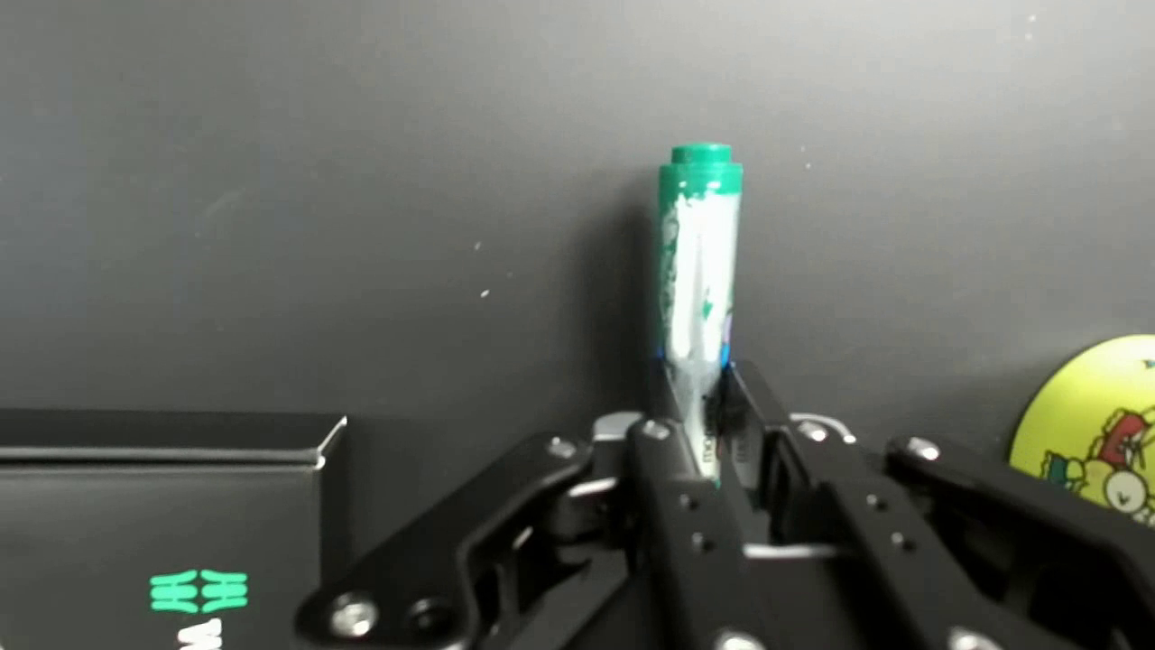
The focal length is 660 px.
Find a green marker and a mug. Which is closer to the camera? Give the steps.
Green marker: pixel (699, 263), depth ~ 15.4 cm
Mug: pixel (1096, 430), depth ~ 19.1 cm
Depths: 15.4 < 19.1
Closer: green marker
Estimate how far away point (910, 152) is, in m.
0.193
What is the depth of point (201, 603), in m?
0.152
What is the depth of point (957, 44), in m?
0.190
